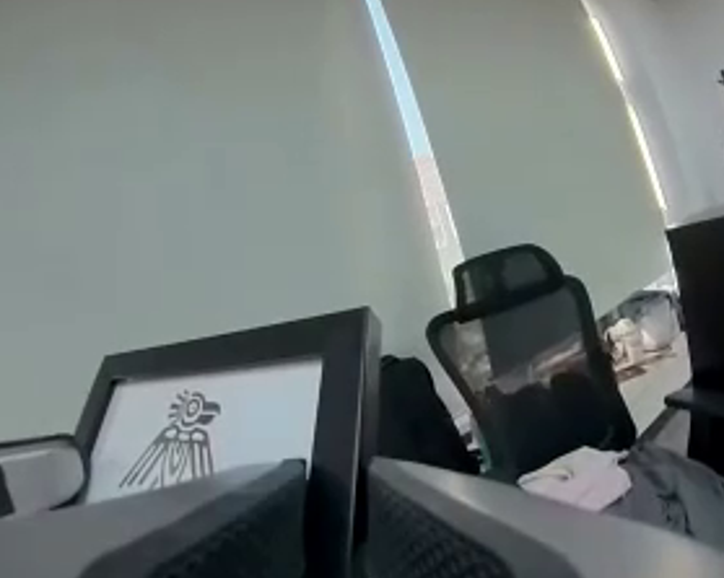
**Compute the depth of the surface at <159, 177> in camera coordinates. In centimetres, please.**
I'd estimate 106.3 cm.

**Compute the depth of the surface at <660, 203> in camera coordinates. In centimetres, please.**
I'd estimate 228.2 cm.

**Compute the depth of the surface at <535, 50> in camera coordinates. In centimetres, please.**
I'd estimate 186.1 cm.

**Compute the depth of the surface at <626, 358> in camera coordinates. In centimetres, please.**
I'd estimate 176.8 cm.

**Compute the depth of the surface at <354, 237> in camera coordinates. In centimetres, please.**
I'd estimate 133.1 cm.

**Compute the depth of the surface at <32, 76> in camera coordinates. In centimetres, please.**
I'd estimate 89.1 cm.

